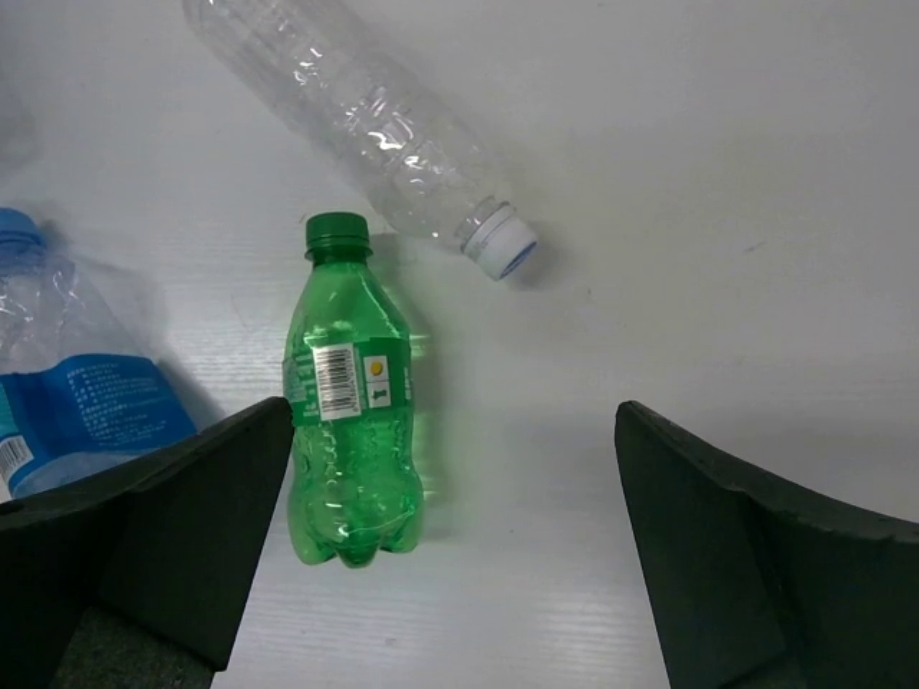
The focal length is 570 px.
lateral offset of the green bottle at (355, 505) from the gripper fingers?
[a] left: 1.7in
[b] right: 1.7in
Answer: [a] left: 1.7in
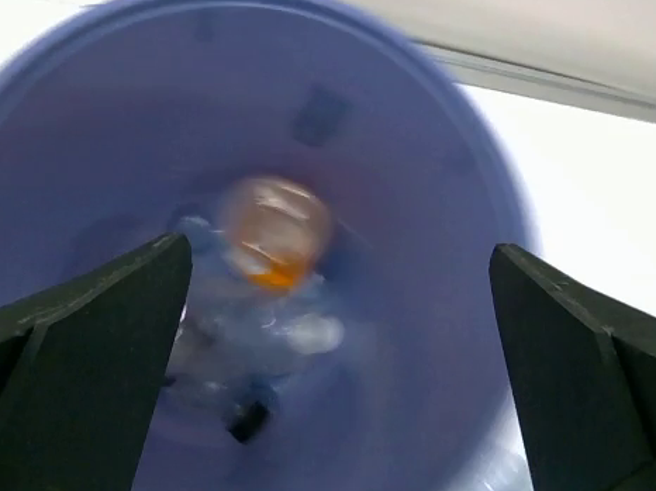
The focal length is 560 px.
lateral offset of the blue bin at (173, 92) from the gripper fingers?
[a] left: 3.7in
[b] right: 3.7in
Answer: [a] left: 3.7in
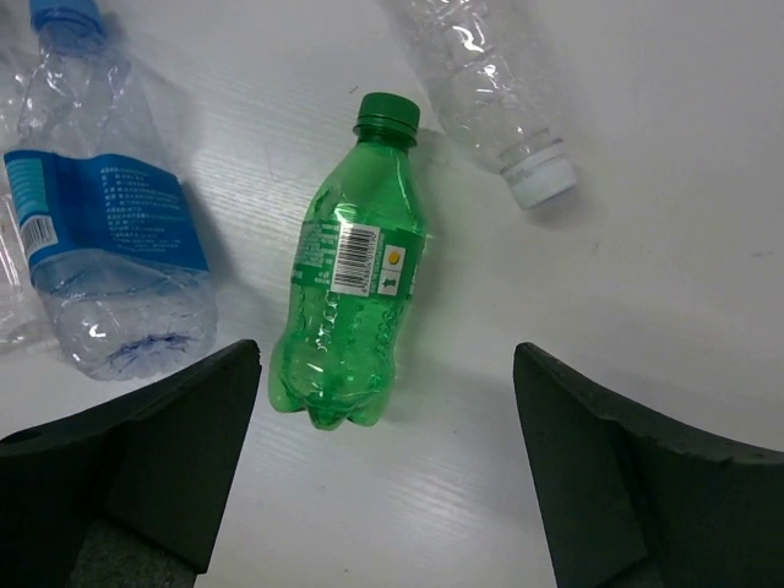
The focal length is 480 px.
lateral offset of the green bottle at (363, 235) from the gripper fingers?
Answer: Left: 0.5in
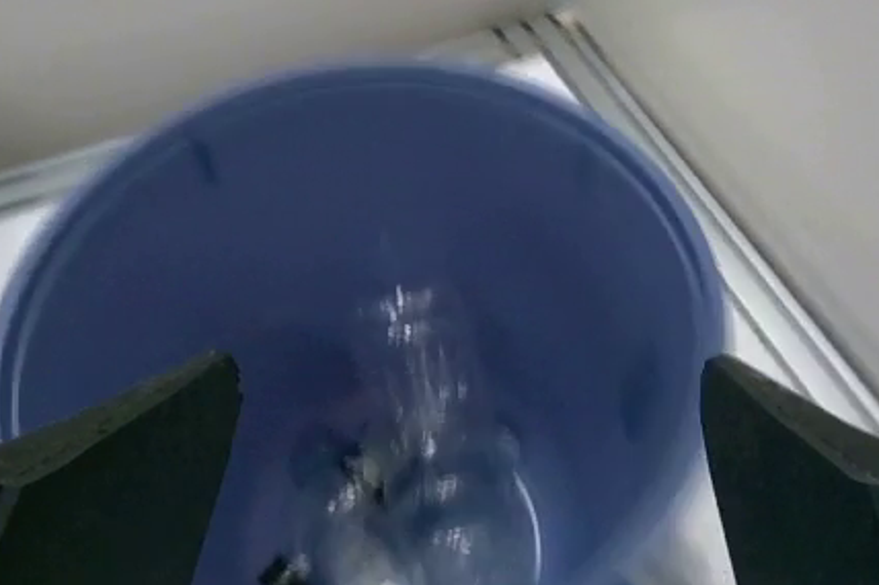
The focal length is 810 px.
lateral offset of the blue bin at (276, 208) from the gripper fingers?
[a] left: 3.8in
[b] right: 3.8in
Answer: [a] left: 3.8in
